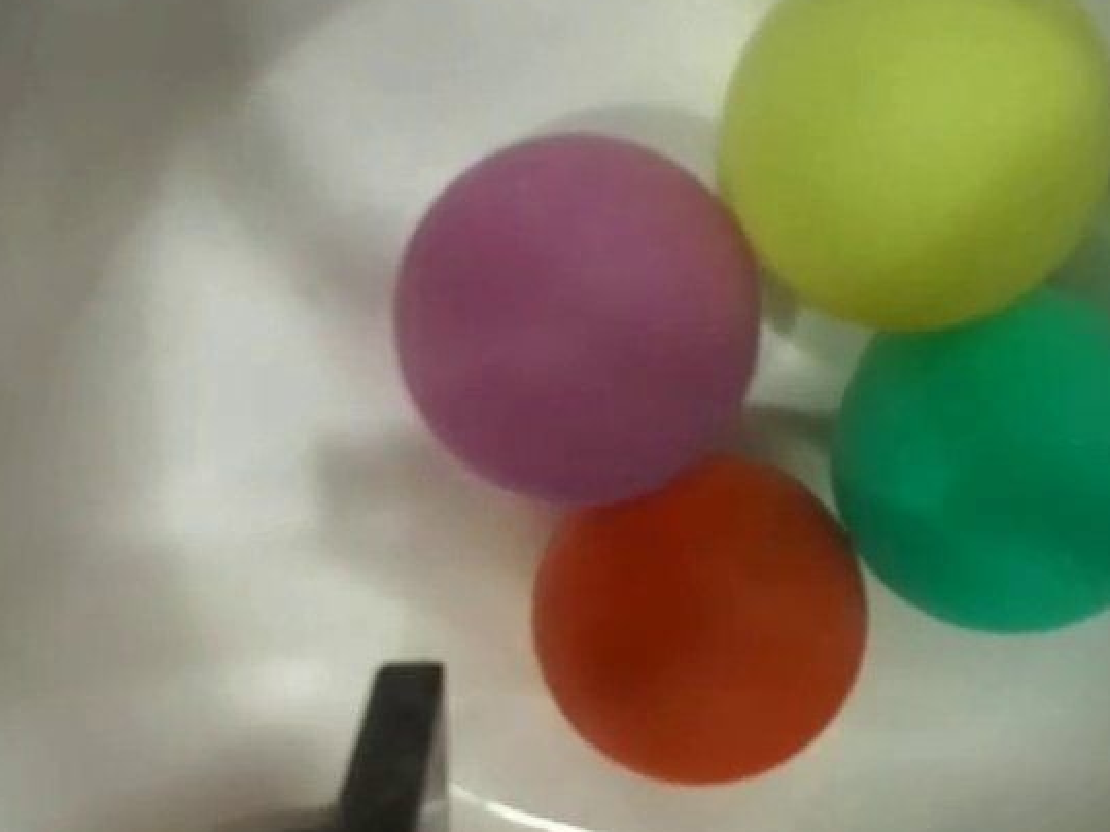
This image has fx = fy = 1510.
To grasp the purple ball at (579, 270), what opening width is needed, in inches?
1.6 in
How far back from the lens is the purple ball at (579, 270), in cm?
16.9 cm
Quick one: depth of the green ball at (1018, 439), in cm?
17.0 cm
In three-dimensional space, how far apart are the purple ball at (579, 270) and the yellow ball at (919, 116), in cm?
4.0 cm
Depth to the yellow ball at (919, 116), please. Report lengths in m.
0.157 m
